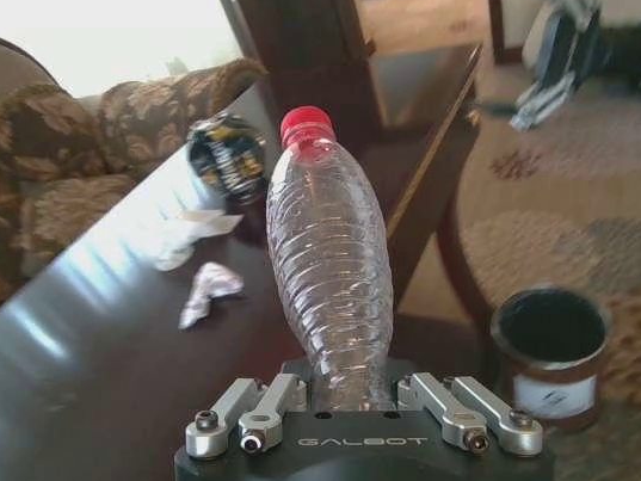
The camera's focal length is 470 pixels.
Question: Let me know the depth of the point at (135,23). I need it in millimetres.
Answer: Roughly 2827 mm

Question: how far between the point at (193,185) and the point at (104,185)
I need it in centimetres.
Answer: Roughly 97.8 cm

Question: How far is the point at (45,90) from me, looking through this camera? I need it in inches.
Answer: Roughly 61.8 in

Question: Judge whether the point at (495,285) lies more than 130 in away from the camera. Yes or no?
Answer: No

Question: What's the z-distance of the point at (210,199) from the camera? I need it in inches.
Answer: Roughly 25.2 in

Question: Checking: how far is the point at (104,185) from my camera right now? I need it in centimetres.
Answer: Roughly 151.7 cm

